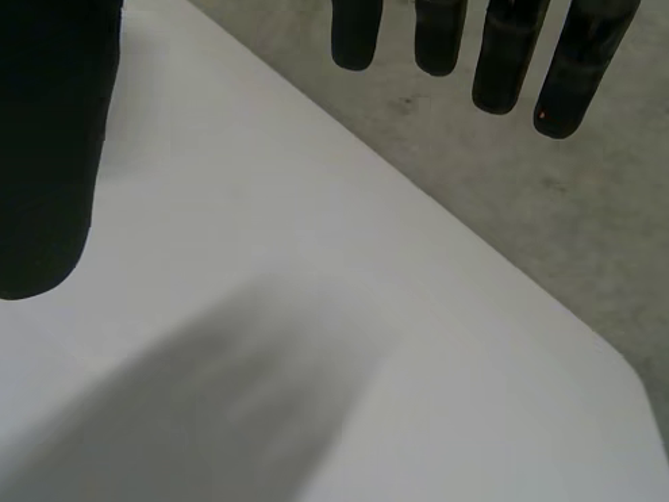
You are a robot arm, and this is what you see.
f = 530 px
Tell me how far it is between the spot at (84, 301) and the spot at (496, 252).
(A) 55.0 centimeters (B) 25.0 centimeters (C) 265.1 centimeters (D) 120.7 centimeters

A

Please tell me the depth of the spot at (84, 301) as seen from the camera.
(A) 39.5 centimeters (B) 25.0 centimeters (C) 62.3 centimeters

B

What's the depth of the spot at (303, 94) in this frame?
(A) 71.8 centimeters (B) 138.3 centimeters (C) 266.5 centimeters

A

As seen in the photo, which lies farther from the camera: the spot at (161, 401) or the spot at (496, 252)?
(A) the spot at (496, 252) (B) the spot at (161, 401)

A

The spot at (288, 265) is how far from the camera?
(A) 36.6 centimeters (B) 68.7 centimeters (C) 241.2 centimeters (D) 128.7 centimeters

A

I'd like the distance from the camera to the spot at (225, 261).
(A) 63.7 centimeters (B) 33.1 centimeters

B

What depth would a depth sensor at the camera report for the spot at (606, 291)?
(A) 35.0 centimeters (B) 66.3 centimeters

B

